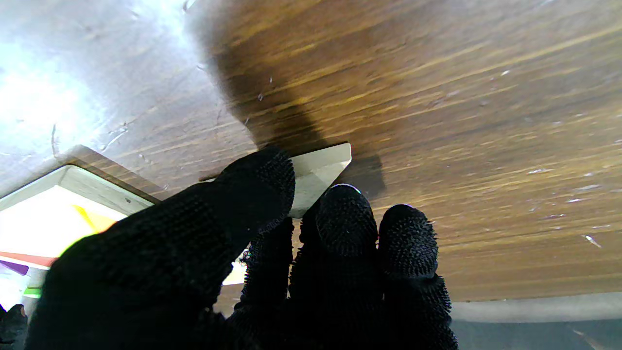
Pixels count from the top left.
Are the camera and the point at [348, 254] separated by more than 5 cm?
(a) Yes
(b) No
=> (a)
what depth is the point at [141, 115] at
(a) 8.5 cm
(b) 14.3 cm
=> (a)
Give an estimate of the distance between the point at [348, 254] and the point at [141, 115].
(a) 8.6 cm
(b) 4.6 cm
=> (a)
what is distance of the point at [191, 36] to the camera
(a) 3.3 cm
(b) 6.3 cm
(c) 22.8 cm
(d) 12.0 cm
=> (b)
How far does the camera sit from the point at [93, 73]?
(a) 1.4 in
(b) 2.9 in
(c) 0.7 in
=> (b)
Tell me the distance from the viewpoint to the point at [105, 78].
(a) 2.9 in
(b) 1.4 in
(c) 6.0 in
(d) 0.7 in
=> (a)
